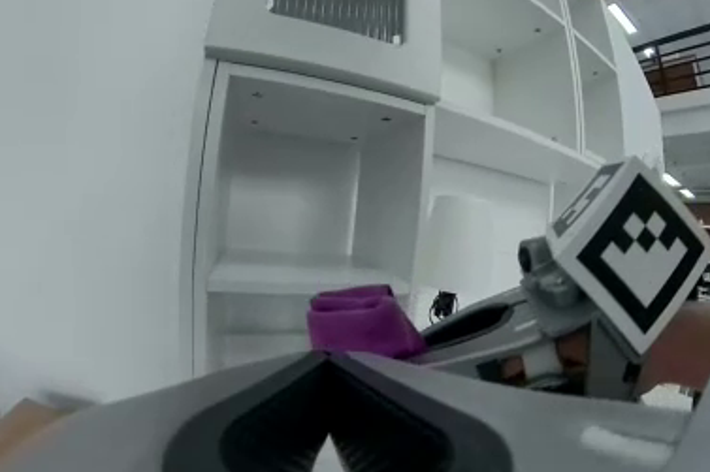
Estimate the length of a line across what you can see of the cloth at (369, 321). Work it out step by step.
Physical span ≈ 7.2 cm
Edge pixels: (307, 321), (411, 321)
Span in the image = 411 − 307 = 104 px
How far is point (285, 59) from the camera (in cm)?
28.9
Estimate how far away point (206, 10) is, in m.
0.480
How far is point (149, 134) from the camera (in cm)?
47.1
